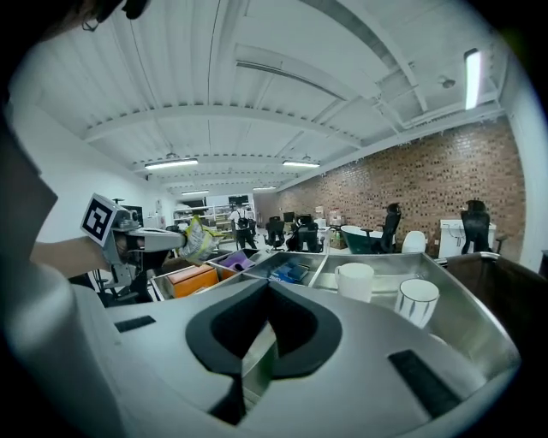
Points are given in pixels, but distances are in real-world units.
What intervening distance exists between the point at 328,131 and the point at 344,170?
1.473 meters

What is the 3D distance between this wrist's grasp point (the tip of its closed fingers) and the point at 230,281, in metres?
0.282

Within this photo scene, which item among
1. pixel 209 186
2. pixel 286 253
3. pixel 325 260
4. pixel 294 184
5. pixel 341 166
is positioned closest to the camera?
pixel 325 260

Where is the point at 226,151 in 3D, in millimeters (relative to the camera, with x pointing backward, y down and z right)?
(-2946, -1659, -1140)

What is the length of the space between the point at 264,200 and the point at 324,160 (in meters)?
2.615

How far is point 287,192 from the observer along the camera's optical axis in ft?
18.649

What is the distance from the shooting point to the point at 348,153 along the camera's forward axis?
3066mm

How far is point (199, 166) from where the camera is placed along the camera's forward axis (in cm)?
348.6

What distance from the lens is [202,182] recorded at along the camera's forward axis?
4295mm

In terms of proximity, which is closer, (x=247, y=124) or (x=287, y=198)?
(x=247, y=124)

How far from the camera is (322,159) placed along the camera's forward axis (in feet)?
12.704

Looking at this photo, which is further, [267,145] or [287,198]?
[287,198]

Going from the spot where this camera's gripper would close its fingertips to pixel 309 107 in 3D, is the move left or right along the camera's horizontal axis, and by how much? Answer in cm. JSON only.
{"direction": "right", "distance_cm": 61.8}

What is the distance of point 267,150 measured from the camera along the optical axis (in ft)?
10.246

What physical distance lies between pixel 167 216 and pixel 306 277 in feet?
16.948

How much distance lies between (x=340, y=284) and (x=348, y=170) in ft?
12.490

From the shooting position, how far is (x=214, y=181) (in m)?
4.309

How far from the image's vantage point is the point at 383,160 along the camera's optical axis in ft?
7.478

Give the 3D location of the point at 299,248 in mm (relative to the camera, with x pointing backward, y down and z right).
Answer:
(-2395, 590, 522)

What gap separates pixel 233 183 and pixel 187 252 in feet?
15.864

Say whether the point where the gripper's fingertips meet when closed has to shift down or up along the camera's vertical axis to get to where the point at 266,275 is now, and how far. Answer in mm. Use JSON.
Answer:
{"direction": "down", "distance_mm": 170}

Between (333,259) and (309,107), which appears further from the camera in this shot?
(309,107)

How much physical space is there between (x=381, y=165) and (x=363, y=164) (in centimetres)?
47.6

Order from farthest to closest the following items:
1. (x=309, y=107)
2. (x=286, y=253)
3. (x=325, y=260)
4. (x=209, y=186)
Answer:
(x=209, y=186) → (x=309, y=107) → (x=286, y=253) → (x=325, y=260)

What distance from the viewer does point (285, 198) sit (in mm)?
5790

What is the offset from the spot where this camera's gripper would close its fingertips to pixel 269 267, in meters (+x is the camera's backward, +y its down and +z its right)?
(-0.379, 0.142, -0.003)

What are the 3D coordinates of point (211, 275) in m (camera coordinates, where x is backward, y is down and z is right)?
(-0.408, 0.202, -0.210)
